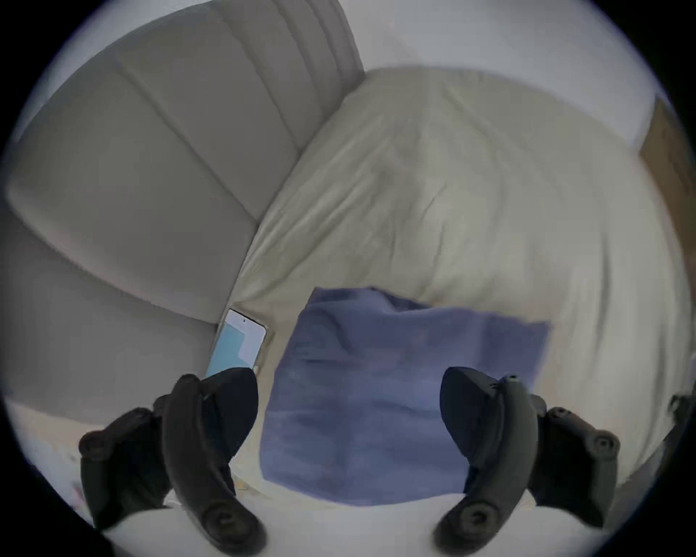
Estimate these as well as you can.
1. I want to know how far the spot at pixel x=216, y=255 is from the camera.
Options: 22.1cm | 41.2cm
22.1cm
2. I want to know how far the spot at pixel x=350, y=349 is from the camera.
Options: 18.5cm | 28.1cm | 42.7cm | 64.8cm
18.5cm
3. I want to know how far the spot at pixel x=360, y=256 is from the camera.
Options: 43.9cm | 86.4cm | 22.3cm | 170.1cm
22.3cm
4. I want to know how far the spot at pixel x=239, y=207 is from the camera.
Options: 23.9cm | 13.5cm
23.9cm
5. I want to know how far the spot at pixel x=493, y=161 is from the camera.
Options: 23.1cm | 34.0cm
23.1cm
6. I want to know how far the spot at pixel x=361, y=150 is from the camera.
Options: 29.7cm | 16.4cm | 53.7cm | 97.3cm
29.7cm
